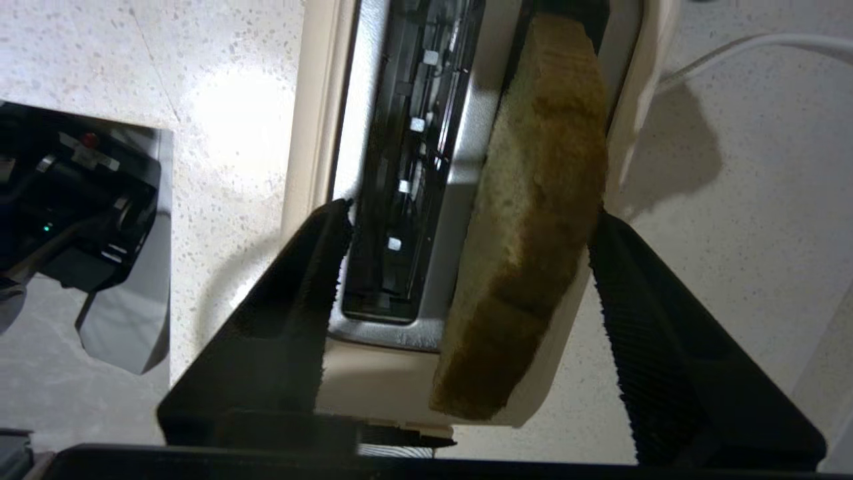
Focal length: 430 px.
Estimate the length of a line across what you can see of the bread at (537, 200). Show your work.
Actual size ≈ 11.7 cm
Opposite edges: (482, 419), (582, 27)
Apparent size = sqrt((582 - 482)^2 + (419 - 27)^2) = 405 px
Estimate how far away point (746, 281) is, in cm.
38.5
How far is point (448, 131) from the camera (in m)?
0.15
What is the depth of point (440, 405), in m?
0.12
